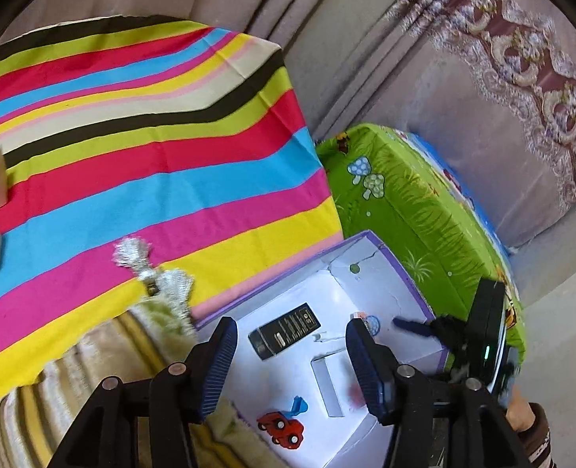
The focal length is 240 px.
| the spot at 332,381 depth estimate (cm) | 27 |
| purple-rimmed white box pixel | 406,281 |
| farther target (the spot at 431,193, the spot at 411,372) | spot at 431,193 |
| range to the striped cloth at 156,151 (cm) | 26 |
